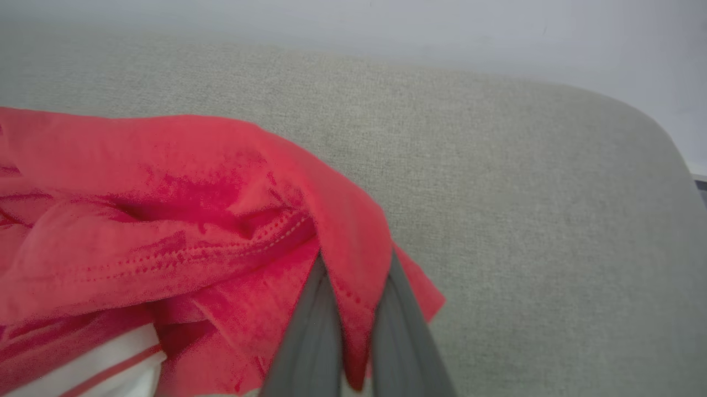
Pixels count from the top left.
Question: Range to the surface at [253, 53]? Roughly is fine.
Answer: Around 26 cm

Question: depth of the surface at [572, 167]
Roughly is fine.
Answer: Around 22 cm

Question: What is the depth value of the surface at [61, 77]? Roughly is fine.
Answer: Around 23 cm

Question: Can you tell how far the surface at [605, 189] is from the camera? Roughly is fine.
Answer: Around 21 cm

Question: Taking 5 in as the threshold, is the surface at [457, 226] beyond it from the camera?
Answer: Yes

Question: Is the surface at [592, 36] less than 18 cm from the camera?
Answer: No

